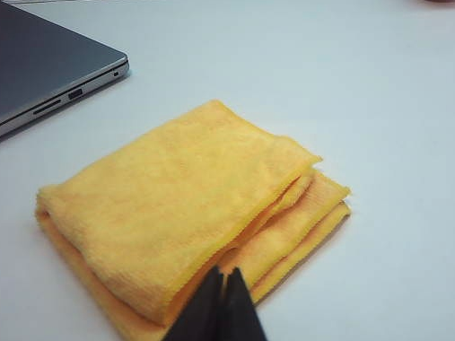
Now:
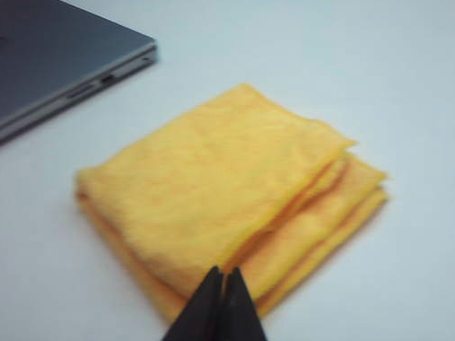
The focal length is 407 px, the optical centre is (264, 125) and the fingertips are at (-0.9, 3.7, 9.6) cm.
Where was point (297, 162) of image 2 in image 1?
[264, 179]
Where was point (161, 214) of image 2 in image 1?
[124, 233]
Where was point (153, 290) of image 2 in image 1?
[114, 310]
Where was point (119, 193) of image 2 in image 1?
[83, 211]
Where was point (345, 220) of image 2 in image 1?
[308, 235]
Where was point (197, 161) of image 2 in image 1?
[164, 179]
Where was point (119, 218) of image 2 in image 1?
[82, 237]
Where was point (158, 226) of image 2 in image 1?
[121, 245]
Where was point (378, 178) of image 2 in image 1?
[341, 193]
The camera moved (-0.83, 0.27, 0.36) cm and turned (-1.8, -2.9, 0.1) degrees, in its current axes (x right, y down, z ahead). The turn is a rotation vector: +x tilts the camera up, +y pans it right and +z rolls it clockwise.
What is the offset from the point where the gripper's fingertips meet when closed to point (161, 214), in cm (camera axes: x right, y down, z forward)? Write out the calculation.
Match in image 1: (124, 233)
Lens distortion: small
With the camera's turn undone = (124, 233) rotated by (1.8, 2.9, -0.1) degrees = (148, 218)
Disparity in x = 148 - 161 = -13 px
Pixels from centre = 148 - 264 = -116 px
Depth = (focal length * move right - pixels from centre * move ahead) / disparity = (407 * (-0.83) - (-116) * 0.36) / (-13) = (-337.81 - (-41.76)) / (-13) = -296.05 / (-13) = 22.8 cm
Right of the camera = (x - centre x) * depth / focal length = (161 - 264) * 22.8 / 407 = -5.8 cm
Down from the camera = (y - centre y) * depth / focal length = (214 - 125) * 22.8 / 407 = 5.0 cm
From the fingertips = (right, down, depth) - fingertips = (-5.8, 5.0, 22.8) - (-0.9, 3.7, 9.6) = (-4.9, 1.3, 13.2) cm
Between the fingers? no
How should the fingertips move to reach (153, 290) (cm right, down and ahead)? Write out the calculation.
Match in image 1: (114, 310)
Lens distortion: small
With the camera's turn undone = (114, 310) rotated by (1.8, 2.9, -0.1) degrees = (139, 292)
Disparity in x = 139 - 153 = -14 px
Pixels from centre = 139 - 264 = -125 px
Depth = (focal length * move right - pixels from centre * move ahead) / disparity = (407 * (-0.83) - (-125) * 0.36) / (-14) = (-337.81 - (-45)) / (-14) = -292.81 / (-14) = 20.9 cm
Right of the camera = (x - centre x) * depth / focal length = (153 - 264) * 20.9 / 407 = -5.7 cm
Down from the camera = (y - centre y) * depth / focal length = (290 - 125) * 20.9 / 407 = 8.5 cm
From the fingertips = (right, down, depth) - fingertips = (-5.7, 8.5, 20.9) - (-0.9, 3.7, 9.6) = (-4.8, 4.8, 11.3) cm
Between the fingers? no
